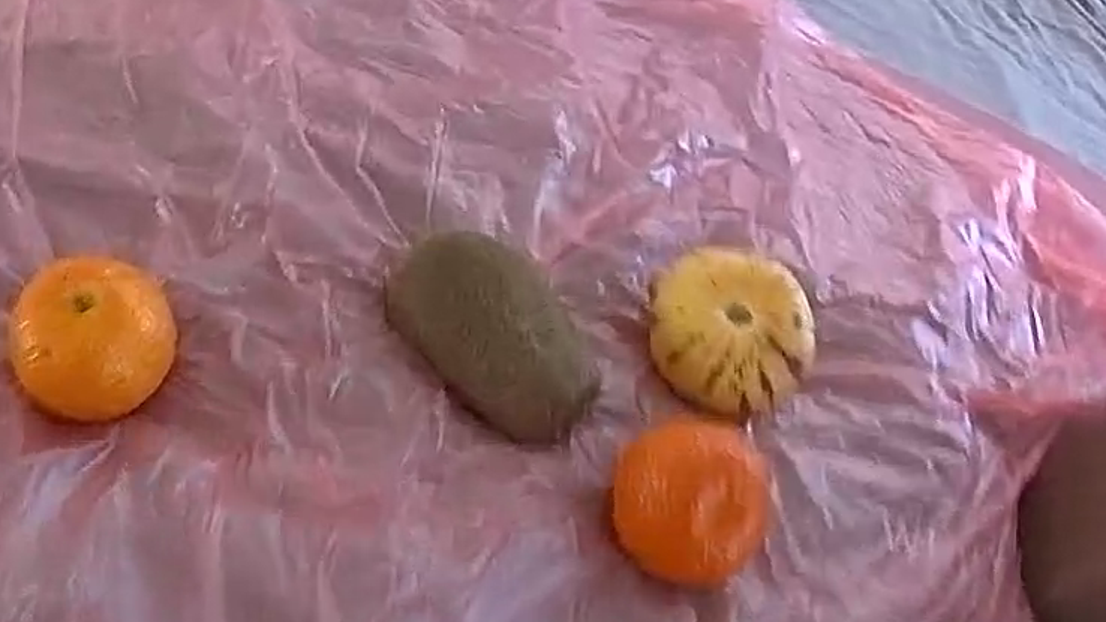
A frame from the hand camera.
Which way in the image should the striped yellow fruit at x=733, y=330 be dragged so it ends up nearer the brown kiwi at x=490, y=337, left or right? left
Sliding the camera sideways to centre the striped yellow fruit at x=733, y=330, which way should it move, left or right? right
